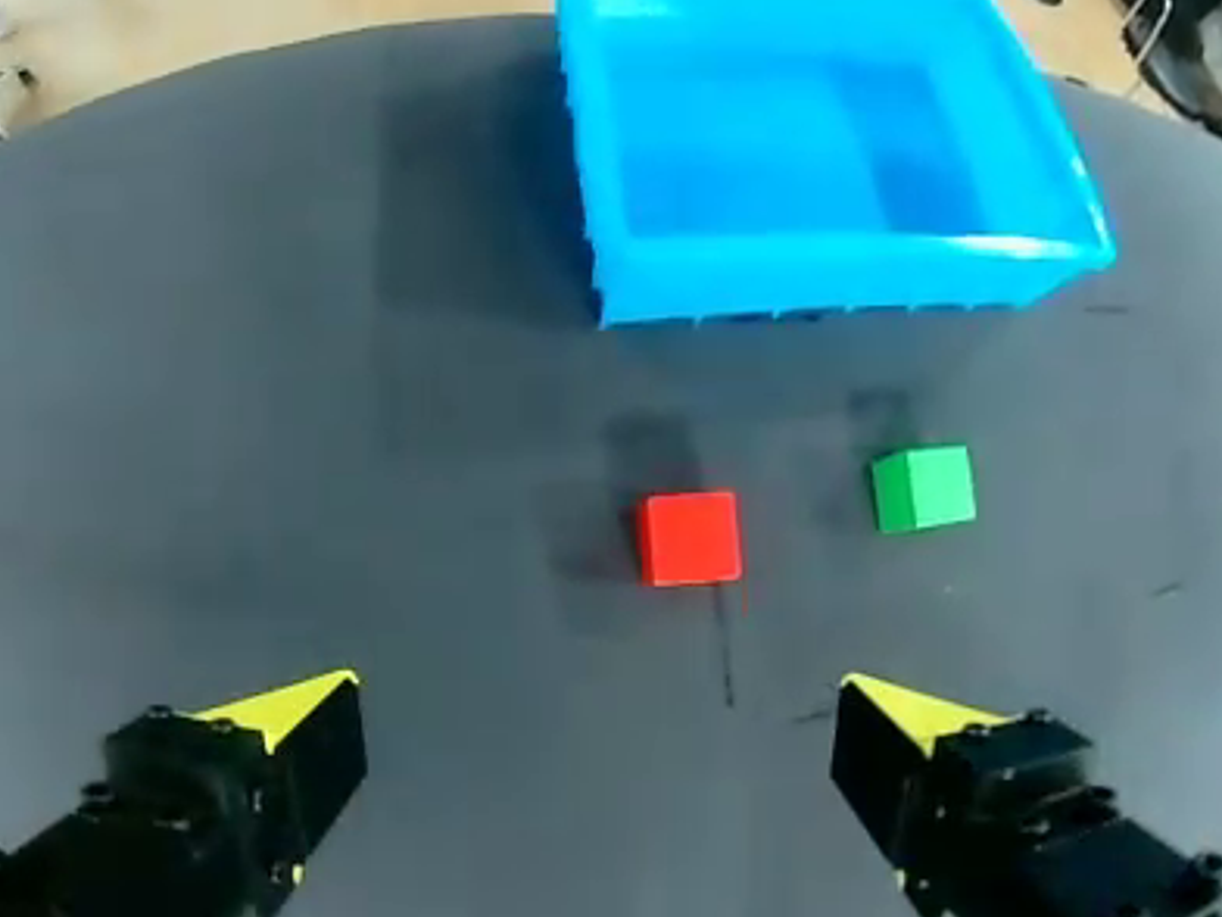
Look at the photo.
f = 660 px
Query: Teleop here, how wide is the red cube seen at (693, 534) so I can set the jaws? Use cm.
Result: Around 3.4 centimetres, I'd say.
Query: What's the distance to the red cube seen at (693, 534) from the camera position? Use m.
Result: Somewhere near 0.215 metres.
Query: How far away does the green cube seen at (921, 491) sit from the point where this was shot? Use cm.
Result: Maybe 22.2 centimetres.
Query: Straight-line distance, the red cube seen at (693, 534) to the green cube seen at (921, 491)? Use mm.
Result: 89 millimetres or so.
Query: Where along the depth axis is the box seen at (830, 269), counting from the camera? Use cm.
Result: Maybe 20.7 centimetres.
